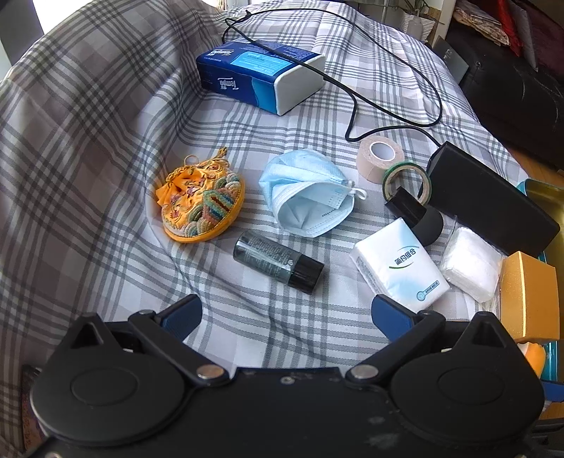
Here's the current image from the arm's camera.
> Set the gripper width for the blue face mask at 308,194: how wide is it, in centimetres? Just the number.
8
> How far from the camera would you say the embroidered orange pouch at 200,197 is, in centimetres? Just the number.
20
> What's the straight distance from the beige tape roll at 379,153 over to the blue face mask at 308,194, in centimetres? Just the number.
10
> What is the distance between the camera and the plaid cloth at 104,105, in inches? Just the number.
8
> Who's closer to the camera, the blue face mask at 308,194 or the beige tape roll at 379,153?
blue face mask
